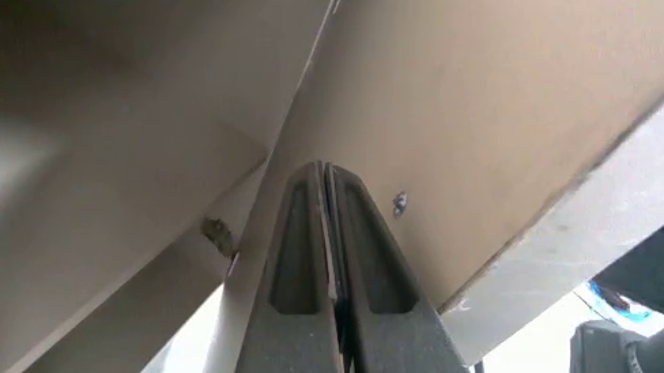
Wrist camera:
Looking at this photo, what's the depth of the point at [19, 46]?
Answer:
about 479 mm
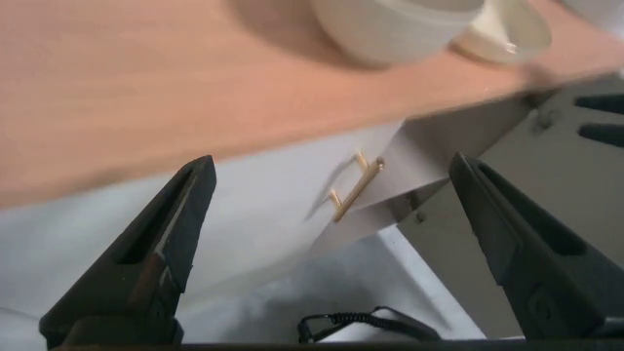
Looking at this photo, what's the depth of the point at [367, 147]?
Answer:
about 352 mm
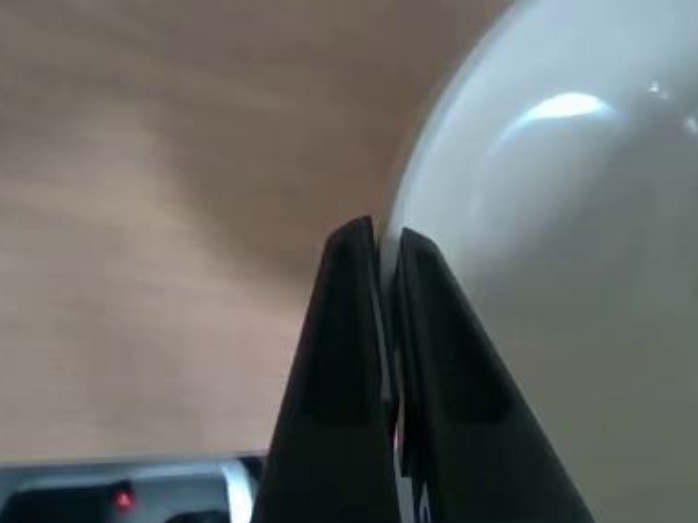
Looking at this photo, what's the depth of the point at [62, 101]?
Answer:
about 119 mm
